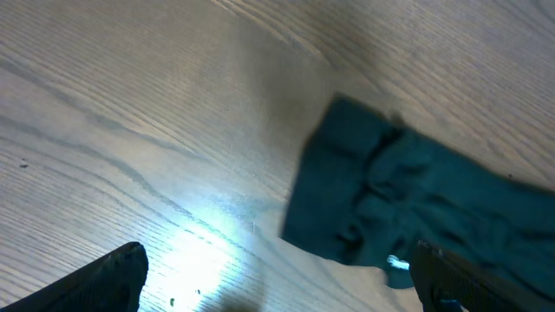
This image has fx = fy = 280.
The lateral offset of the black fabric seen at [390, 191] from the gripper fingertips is 0.15 m right.
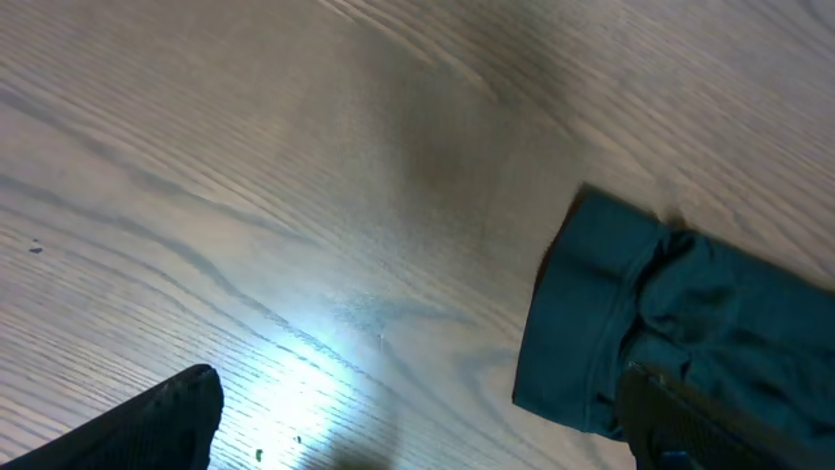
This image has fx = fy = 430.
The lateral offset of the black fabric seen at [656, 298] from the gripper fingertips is 0.21 m right.
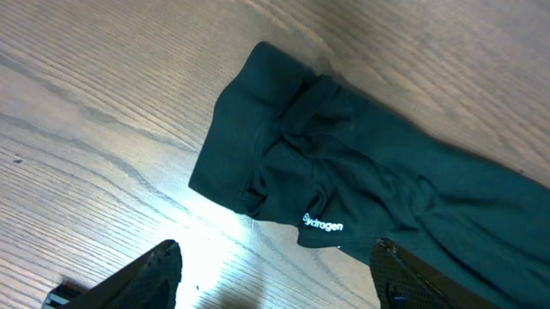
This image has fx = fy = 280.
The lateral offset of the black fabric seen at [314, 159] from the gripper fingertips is 0.05 m right.
